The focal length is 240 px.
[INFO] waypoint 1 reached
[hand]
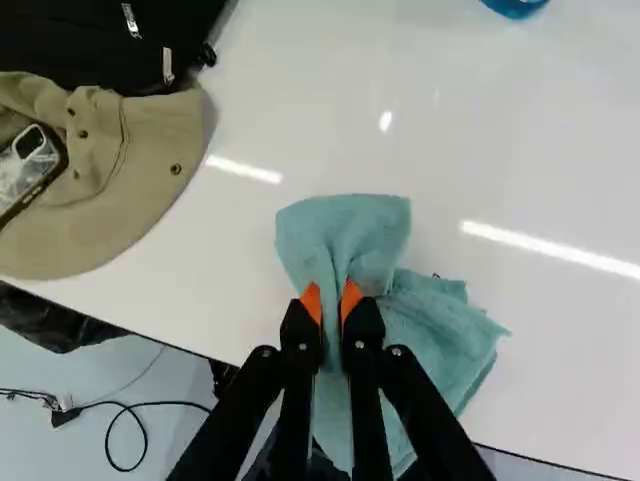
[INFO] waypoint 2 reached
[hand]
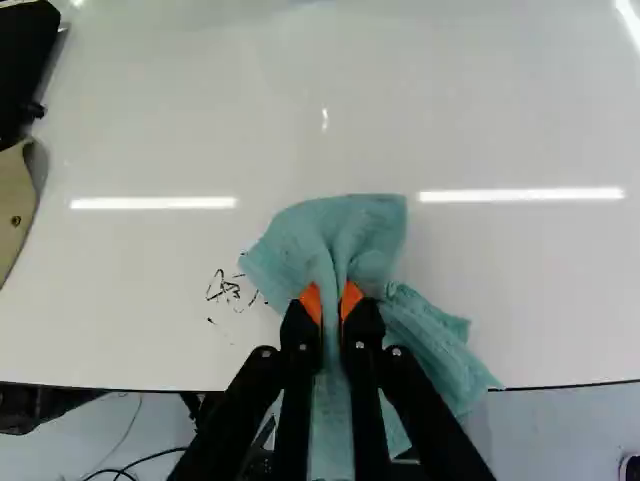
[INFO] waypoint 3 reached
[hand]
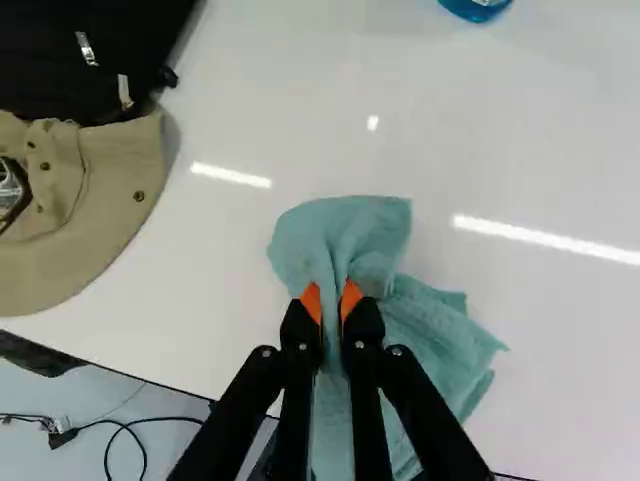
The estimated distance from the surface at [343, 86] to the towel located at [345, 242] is 8.4 inches.
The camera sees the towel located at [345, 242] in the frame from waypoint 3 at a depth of 6.1 inches.
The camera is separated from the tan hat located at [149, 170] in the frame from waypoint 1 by 10.2 inches.
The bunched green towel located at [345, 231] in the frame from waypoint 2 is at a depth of 6.1 inches.
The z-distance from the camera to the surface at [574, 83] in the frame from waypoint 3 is 9.9 inches.
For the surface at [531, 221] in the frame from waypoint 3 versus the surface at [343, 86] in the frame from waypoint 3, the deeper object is the surface at [343, 86] in the frame from waypoint 3.
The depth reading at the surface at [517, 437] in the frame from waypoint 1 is 7.2 inches.
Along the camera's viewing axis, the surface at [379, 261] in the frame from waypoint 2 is 6.3 inches out.
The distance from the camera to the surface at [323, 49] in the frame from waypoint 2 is 11.1 inches.
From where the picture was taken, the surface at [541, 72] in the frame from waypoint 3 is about 10.2 inches away.
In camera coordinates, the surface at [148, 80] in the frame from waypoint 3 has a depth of 10.5 inches.
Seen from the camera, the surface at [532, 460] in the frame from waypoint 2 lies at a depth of 31.2 inches.
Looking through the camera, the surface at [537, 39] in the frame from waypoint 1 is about 10.6 inches away.
